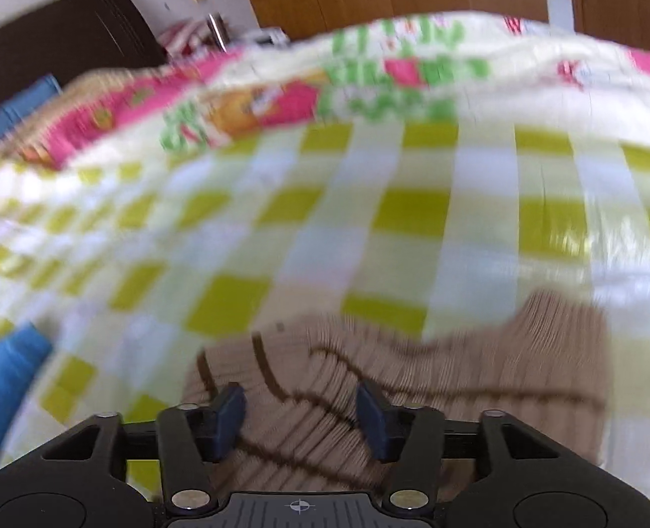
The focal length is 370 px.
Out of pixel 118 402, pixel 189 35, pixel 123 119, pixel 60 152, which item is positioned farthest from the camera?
pixel 189 35

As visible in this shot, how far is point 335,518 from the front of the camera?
0.169 feet

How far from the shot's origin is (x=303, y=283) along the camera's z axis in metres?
0.26

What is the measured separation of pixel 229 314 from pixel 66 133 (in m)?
0.76

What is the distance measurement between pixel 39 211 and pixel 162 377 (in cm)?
54.9

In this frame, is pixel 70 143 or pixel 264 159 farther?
pixel 70 143

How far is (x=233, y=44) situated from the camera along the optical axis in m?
1.29

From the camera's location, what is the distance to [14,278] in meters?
0.42

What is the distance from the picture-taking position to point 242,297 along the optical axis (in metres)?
0.27

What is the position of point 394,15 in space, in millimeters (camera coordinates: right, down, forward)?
(392, -1358, 1672)

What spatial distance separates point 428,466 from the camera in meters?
0.06

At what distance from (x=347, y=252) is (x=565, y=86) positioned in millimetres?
325

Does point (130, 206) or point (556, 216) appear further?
point (130, 206)

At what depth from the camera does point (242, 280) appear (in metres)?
0.28

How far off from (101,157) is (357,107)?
46.6 centimetres

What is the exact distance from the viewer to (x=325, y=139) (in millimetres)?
395

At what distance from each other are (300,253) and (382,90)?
26.1cm

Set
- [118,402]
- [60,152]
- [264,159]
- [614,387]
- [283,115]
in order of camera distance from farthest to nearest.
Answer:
[60,152] → [283,115] → [264,159] → [118,402] → [614,387]

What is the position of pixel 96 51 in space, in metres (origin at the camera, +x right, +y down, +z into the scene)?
(-0.778, -0.779, 0.972)

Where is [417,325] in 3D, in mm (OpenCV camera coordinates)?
(56, 36, 217)

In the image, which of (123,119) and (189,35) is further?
(189,35)

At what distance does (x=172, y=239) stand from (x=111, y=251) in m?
0.09

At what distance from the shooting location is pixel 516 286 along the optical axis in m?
0.22
